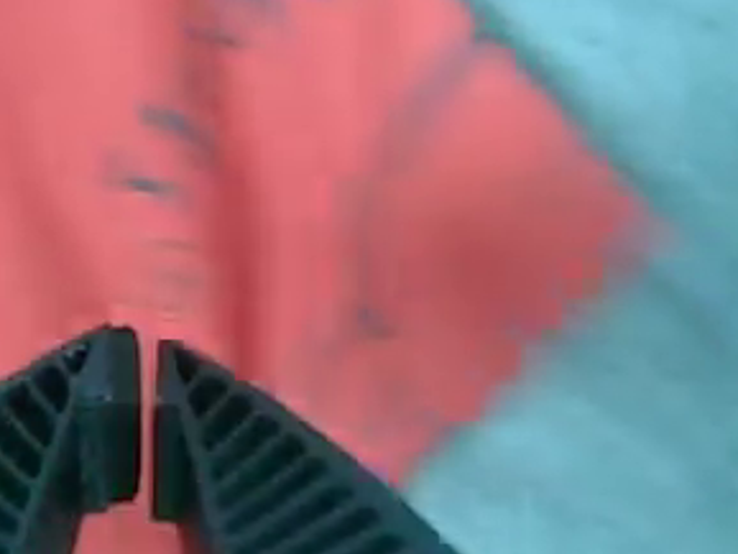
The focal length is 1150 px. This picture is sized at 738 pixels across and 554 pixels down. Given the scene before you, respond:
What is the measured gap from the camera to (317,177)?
20.0 cm

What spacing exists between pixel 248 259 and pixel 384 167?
0.094ft

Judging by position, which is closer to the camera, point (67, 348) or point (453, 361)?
point (67, 348)

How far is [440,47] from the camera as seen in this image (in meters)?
0.200

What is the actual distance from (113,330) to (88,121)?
0.071 m

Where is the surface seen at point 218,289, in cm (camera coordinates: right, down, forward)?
(-2.6, 0.2, 20.1)

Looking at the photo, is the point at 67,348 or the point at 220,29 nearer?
the point at 67,348

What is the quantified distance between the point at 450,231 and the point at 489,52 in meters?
0.032

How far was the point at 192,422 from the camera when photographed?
11.7 centimetres

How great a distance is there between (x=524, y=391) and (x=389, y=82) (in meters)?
0.060

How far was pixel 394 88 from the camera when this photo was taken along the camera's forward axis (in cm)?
20.0

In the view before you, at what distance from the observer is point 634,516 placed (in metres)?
0.218

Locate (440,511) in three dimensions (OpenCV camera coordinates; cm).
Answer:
(1.2, 4.1, 21.3)

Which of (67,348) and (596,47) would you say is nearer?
(67,348)

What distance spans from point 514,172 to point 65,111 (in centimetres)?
7.9

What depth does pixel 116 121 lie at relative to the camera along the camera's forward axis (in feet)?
0.637

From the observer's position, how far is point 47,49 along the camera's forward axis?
191 millimetres

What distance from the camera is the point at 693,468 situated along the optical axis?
218 mm

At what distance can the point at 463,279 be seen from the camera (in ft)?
0.678

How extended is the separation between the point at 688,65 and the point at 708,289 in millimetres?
40

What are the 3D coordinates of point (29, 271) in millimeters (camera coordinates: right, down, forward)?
(-59, -1, 196)
